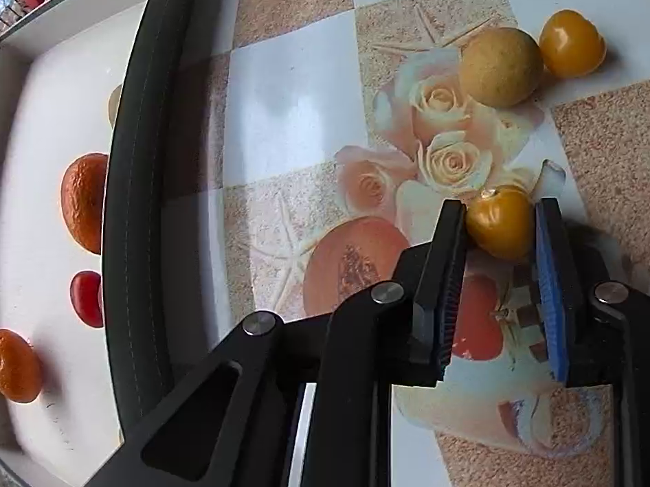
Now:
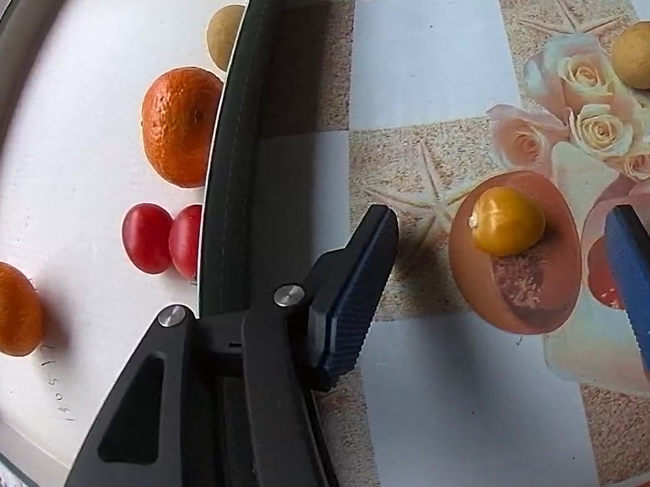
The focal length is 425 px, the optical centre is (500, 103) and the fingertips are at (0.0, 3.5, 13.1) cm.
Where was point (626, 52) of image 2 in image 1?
[466, 73]
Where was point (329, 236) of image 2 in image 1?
[213, 289]
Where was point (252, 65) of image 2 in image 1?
[138, 140]
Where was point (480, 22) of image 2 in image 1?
[336, 55]
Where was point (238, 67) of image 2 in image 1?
[119, 150]
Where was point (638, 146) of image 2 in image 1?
[498, 176]
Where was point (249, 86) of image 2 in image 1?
[138, 159]
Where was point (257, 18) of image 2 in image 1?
[137, 95]
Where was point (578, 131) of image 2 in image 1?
[427, 166]
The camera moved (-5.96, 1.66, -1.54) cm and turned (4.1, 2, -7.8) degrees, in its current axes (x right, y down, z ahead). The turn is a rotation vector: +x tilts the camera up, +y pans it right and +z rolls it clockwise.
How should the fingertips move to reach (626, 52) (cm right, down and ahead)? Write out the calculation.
Match in image 1: (466, 73)
Lens distortion: small
Without the rotation = (466, 73) rotated by (-4.1, -2, 7.8) degrees = (454, 98)
Shift in x = 454 - 626 = -172 px
Pixels from centre = 454 - 500 = -46 px
Depth = (focal length · move right - pixels from centre · move ahead) / shift = (425 · (-5.96) - (-46) · (-1.54)) / (-172) = (-2533 - 70.84) / (-172) = -2603.84 / (-172) = 15.1 cm
Right of the camera ≈ 4.6 cm
Down from the camera ≈ -1.9 cm
Offset = (right, down, depth) - fingertips = (4.6, -1.9, 15.1) - (0.0, 3.5, 13.1) = (4.6, -5.4, 2.0) cm
Would closing now pinch that exact spot? no
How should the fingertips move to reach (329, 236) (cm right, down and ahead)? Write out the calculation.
Match in image 1: (213, 289)
Lens distortion: too large to triangulate
Estimated depth ≈ 12.1 cm
Right of the camera ≈ -5.4 cm
Down from the camera ≈ 4.2 cm
Offset = (right, down, depth) - fingertips = (-5.4, 4.2, 12.1) - (0.0, 3.5, 13.1) = (-5.4, 0.7, -1.0) cm
Would closing now pinch that exact spot? no
